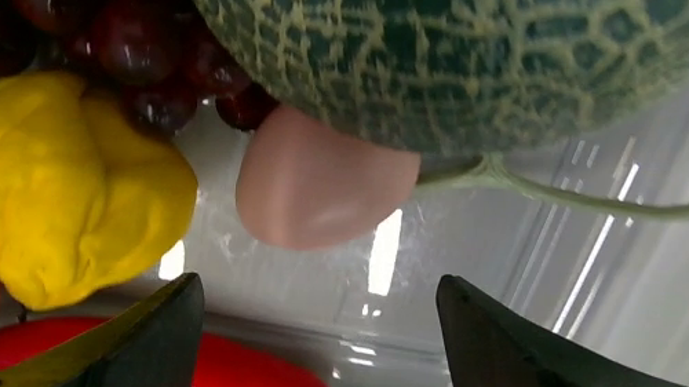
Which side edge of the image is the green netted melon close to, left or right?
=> Right.
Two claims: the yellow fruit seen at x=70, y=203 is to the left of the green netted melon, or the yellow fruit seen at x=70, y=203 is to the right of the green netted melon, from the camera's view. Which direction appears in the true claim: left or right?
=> Left.
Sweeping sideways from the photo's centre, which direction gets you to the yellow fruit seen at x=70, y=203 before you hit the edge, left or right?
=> Left.
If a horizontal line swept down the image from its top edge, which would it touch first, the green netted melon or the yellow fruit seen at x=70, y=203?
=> The green netted melon.
